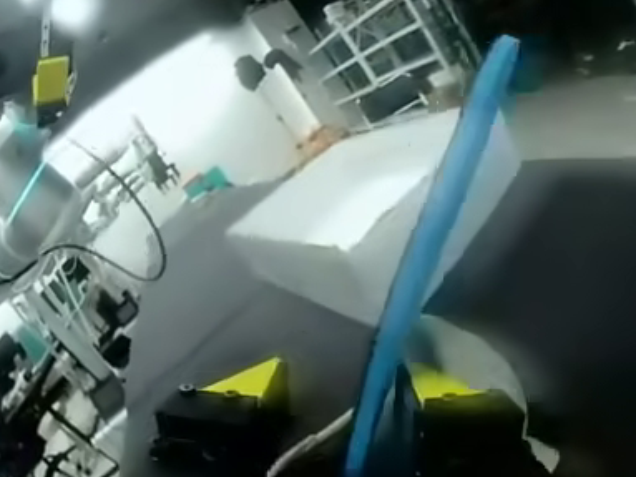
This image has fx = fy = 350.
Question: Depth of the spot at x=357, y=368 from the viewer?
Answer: 302 millimeters

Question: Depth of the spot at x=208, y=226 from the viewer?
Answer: 1465 millimeters

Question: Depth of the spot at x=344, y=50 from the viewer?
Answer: 4239 millimeters

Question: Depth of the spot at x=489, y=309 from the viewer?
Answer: 263 millimeters

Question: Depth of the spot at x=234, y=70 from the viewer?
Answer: 4437 millimeters

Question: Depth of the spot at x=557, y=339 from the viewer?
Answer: 197 millimeters

